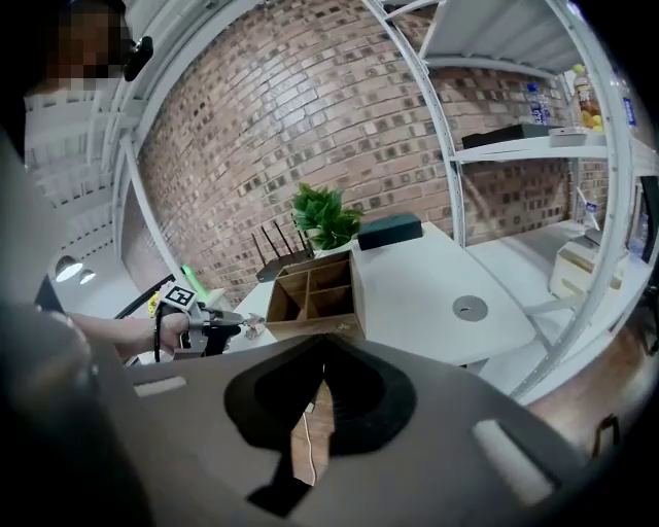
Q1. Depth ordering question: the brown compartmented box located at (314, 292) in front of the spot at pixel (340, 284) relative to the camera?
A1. yes

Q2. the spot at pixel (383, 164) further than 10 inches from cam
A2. yes

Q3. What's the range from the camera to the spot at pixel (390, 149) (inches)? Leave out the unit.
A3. 20.5

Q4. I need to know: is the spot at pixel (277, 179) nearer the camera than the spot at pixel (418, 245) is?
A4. no

